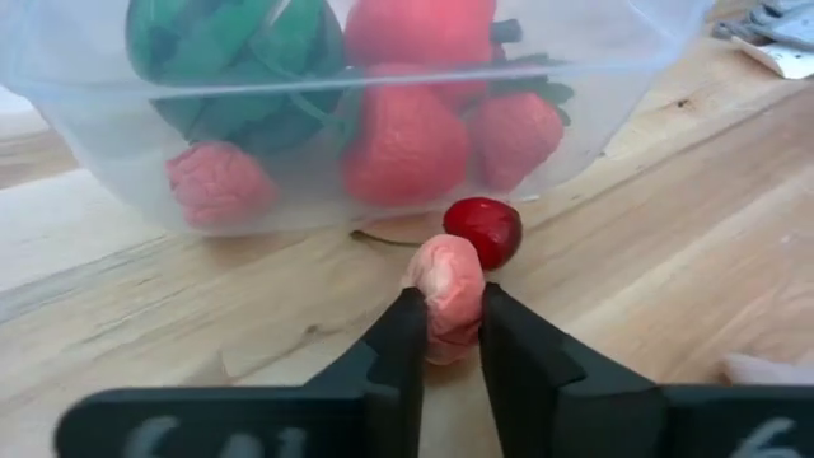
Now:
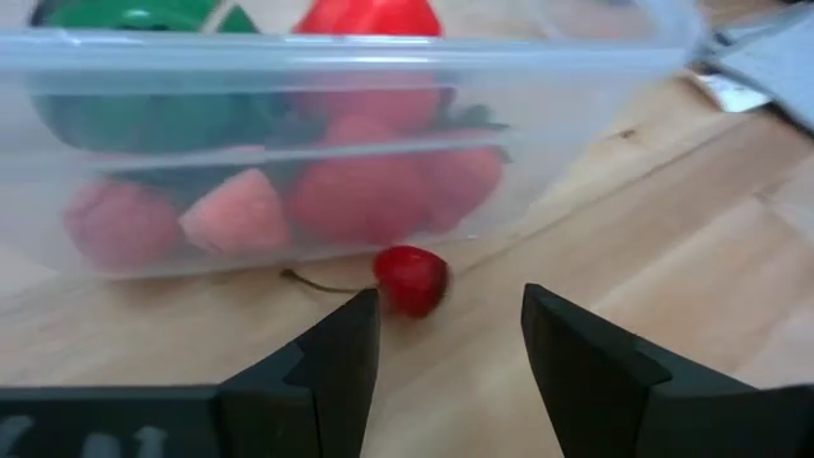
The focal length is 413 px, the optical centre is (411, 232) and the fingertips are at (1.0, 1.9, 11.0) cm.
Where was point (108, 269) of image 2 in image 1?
[205, 226]
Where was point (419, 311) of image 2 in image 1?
[491, 259]
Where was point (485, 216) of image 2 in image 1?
[544, 178]
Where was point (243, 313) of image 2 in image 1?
[320, 268]
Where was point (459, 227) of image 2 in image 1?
[521, 186]
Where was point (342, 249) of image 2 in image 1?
[407, 210]
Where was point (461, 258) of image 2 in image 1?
[526, 216]
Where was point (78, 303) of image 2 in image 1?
[176, 257]
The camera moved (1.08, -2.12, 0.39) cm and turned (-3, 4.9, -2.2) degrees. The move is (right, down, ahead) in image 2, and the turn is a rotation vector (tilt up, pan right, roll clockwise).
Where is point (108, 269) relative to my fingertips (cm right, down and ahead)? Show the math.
Same point in image 1: (205, 226)
Lens distortion: small
Corrected for the turn = (205, 226) rotated by (3, -4.9, 2.2) degrees = (159, 194)
Disparity in y = 194 - 269 = -75 px
Pixels from centre = 194 - 232 = -38 px
Depth = (focal length * move down - pixels from centre * move ahead) / disparity = (413 * (-2.12) - (-38) * 0.39) / (-75) = (-875.56 - (-14.82)) / (-75) = -860.74 / (-75) = 11.5 cm
Right of the camera = (x - centre x) * depth / focal length = (108 - 411) * 11.5 / 413 = -8.4 cm
Down from the camera = (y - centre y) * depth / focal length = (269 - 232) * 11.5 / 413 = 1.0 cm
Offset = (right, down, depth) - fingertips = (-8.4, 1.0, 11.5) - (1.0, 1.9, 11.0) = (-9.4, -0.9, 0.5) cm
Between the fingers? no
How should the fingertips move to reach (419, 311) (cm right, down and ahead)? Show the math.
Same point in image 1: (491, 259)
Lens distortion: small
Corrected for the turn = (491, 259) rotated by (3, -4.9, 2.2) degrees = (454, 239)
Disparity in y = 239 - 311 = -72 px
Pixels from centre = 239 - 232 = 7 px
Depth = (focal length * move down - pixels from centre * move ahead) / disparity = (413 * (-2.12) - 7 * 0.39) / (-72) = (-875.56 - 2.73) / (-72) = -878.29 / (-72) = 12.2 cm
Right of the camera = (x - centre x) * depth / focal length = (419 - 411) * 12.2 / 413 = 0.2 cm
Down from the camera = (y - centre y) * depth / focal length = (311 - 232) * 12.2 / 413 = 2.3 cm
Offset = (right, down, depth) - fingertips = (0.2, 2.3, 12.2) - (1.0, 1.9, 11.0) = (-0.8, 0.4, 1.2) cm
Between the fingers? maybe
